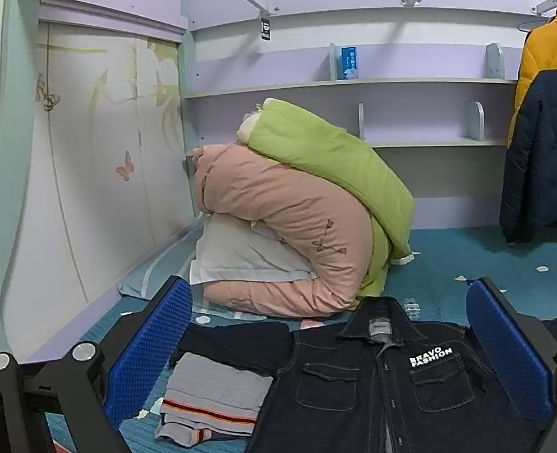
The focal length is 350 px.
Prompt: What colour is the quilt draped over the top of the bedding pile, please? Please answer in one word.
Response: Green

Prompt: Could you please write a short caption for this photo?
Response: Clothes and folded bedding on a bed

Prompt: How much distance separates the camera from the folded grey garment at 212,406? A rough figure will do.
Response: around 60 centimetres

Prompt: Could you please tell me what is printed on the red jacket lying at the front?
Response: The jacket is black; it says "BRAVO FASHION".

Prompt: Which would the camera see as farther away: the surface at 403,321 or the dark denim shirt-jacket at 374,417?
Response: the surface at 403,321

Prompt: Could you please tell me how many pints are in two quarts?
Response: There are four pints in two quarts.

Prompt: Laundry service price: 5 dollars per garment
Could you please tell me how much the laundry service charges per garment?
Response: The laundry service charges 5 dollars per garment.

